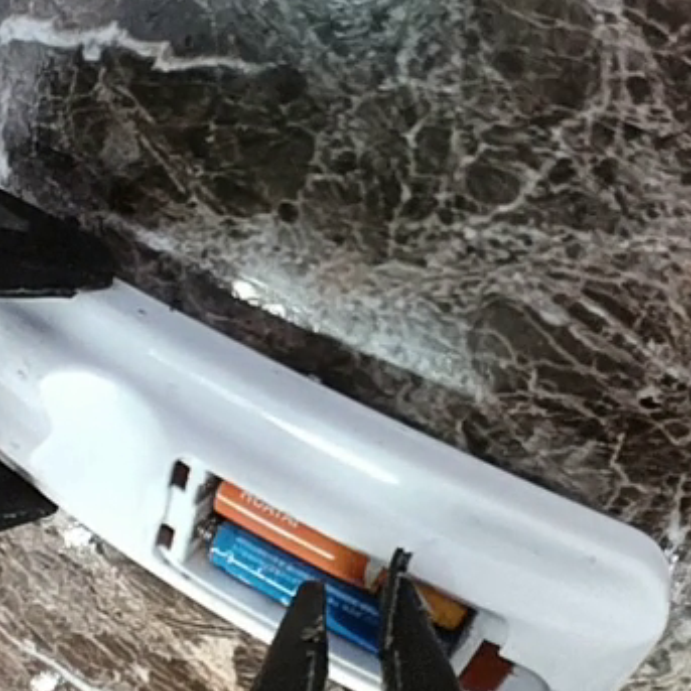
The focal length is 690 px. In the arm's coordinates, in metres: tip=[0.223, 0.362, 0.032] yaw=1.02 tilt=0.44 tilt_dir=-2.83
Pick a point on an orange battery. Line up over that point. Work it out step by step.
Orange battery: pixel (238, 506)
Where the gripper would land: (360, 597)
Gap right in the image ≈ -0.019 m
Gap up in the image ≈ 0.012 m
Image right, in the arm's axes = (cos(yaw), sin(yaw)) = (cos(1.02), sin(1.02)) = (0.523, 0.852)
Image up, in the arm's axes = (-sin(yaw), cos(yaw)) = (-0.852, 0.523)
Move = gap right · image right + gap up · image up = -0.019 · (0.523, 0.852) + 0.012 · (-0.852, 0.523) = (-0.020, -0.010) m
New position = tip + move = (0.223, 0.362) + (-0.020, -0.010) = (0.203, 0.352) m
Length of the move = √((-0.020)² + (-0.010)²) = 0.022 m
Lined up already (within 0.02 m)? 0.022 ≥ 0.02, so no
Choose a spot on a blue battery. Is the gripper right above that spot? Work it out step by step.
Blue battery: pixel (274, 573)
Where the gripper would land: (360, 597)
Gap right in the image ≈ -0.014 m
Gap up in the image ≈ 0.001 m
Image right, in the arm's axes = (cos(yaw), sin(yaw)) = (cos(1.02), sin(1.02)) = (0.523, 0.852)
Image up, in the arm's axes = (-sin(yaw), cos(yaw)) = (-0.852, 0.523)
Move = gap right · image right + gap up · image up = -0.014 · (0.523, 0.852) + 0.001 · (-0.852, 0.523) = (-0.008, -0.011) m
New position = tip + move = (0.223, 0.362) + (-0.008, -0.011) = (0.215, 0.351) m
Length of the move = √((-0.008)² + (-0.011)²) = 0.014 m
Lined up (within 0.02 m)? 0.014 < 0.02, so yes
